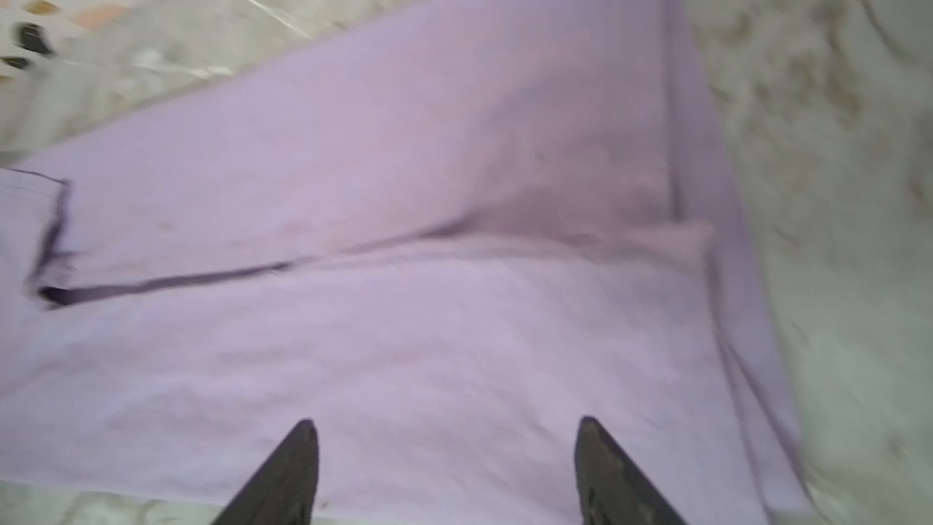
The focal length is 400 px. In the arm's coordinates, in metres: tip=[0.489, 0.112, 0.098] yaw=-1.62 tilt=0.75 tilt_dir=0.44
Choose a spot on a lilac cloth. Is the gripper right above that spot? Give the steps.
Lilac cloth: pixel (473, 165)
Spot straight below the gripper: (522, 373)
Gap right in the image: about -0.019 m
Gap up in the image: about 0.086 m
Image right, in the arm's axes = (cos(yaw), sin(yaw)) = (cos(-1.62), sin(-1.62)) = (-0.049, -0.999)
Image up, in the arm's axes = (-sin(yaw), cos(yaw)) = (0.999, -0.049)
Move = gap right * image right + gap up * image up = -0.019 * (-0.049, -0.999) + 0.086 * (0.999, -0.049) = (0.087, 0.015) m
New position = tip + move = (0.489, 0.112) + (0.087, 0.015) = (0.576, 0.127) m
Distance to move = sqrt(0.087^2 + 0.015^2) = 0.088 m
Lined up (within 0.02 m)? 0.088 >= 0.02, so no
